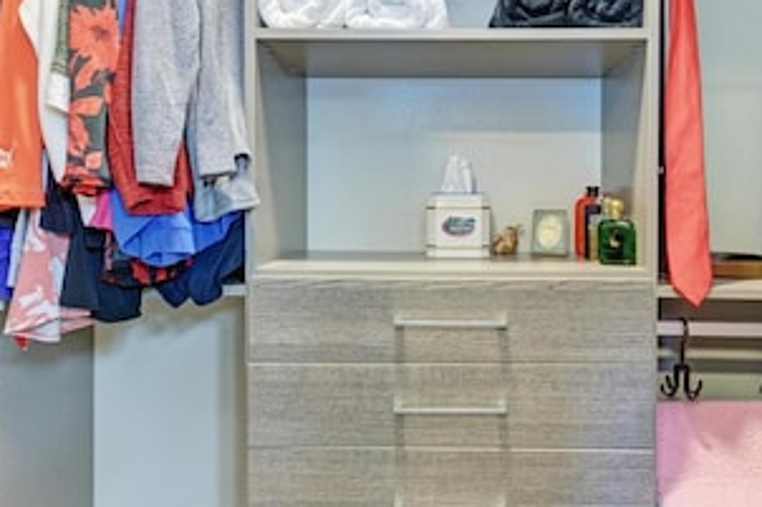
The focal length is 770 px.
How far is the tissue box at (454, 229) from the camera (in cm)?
148.5
